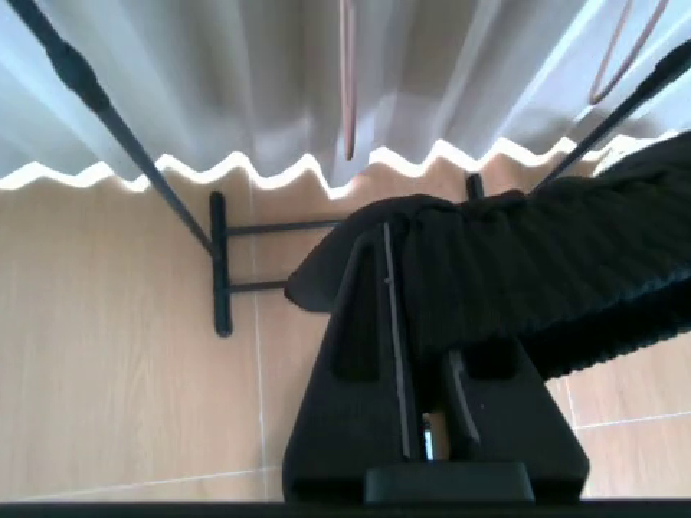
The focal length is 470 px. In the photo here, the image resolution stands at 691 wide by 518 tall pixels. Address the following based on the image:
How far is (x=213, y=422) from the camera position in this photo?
3.996ft

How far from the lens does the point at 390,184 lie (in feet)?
4.679

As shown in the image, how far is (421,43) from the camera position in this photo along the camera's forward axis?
3.114 feet

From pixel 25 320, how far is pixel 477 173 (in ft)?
4.317

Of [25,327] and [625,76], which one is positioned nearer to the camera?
[625,76]

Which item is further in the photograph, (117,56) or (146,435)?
(146,435)

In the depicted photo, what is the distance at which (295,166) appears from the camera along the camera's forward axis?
4.581 feet

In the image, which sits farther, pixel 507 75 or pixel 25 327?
pixel 25 327

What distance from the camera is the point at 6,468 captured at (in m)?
1.164

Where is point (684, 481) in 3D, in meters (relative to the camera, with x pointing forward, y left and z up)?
(1.228, -0.924, -0.607)

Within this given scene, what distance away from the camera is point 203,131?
3.949 feet

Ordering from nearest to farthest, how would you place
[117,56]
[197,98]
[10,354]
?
[117,56] < [197,98] < [10,354]

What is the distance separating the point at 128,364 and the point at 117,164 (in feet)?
1.739

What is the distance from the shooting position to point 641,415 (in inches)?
50.19

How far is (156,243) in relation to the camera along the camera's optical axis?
135.1 centimetres

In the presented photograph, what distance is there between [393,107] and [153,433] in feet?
3.332

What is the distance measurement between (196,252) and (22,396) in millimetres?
548

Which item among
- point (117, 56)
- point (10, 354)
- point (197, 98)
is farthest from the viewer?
point (10, 354)

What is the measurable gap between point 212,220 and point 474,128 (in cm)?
77.2

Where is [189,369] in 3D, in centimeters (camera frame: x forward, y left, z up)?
(125.4, 40.4, -28.7)

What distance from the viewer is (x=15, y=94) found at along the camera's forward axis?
1001 millimetres

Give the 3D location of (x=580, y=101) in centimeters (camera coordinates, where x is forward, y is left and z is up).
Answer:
(116.2, -59.7, 40.0)

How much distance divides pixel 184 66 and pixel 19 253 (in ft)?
2.533
